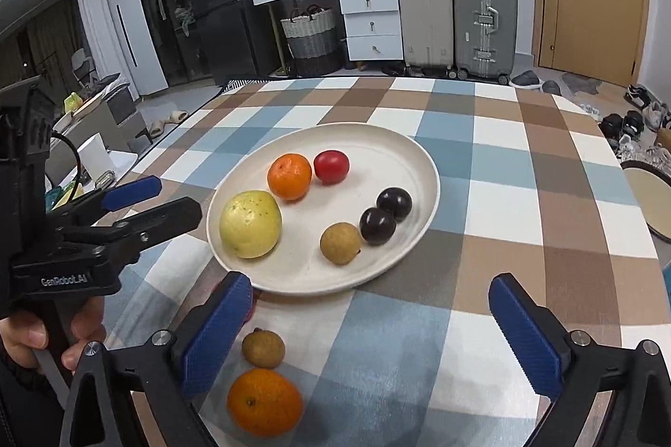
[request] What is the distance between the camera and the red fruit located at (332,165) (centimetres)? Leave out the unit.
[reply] 27.2
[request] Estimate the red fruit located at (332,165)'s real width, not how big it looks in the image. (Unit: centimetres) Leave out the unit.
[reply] 3.4
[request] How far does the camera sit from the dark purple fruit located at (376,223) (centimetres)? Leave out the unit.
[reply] 21.6
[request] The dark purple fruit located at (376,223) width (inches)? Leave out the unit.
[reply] 1.1
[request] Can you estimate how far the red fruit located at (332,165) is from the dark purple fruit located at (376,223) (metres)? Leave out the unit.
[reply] 0.085
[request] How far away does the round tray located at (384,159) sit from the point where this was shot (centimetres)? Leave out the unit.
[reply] 29.9
